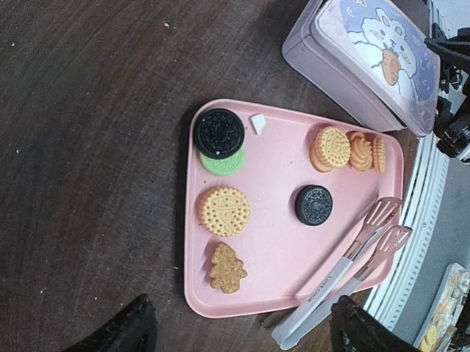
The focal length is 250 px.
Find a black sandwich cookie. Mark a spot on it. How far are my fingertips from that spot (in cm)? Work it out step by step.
Where the fingertips would meet: pixel (243, 311), depth ~ 9.3 cm
Black sandwich cookie: pixel (219, 130), depth ~ 21.6 cm
Ahead = object depth - fingertip depth = 21.6 - 9.3 = 12.3 cm
Right of the fingertips ~ -2.1 cm
Down from the fingertips ~ -10.0 cm
Total distance = sqrt(ahead**2 + right**2 + down**2) = sqrt(12.3**2 + (-2.1)**2 + (-10.0)**2) = 16.0 cm
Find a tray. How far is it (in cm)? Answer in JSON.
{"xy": [288, 254], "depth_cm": 26.6}
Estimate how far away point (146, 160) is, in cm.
21.8
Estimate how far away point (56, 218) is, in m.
0.19
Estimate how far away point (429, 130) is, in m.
0.23
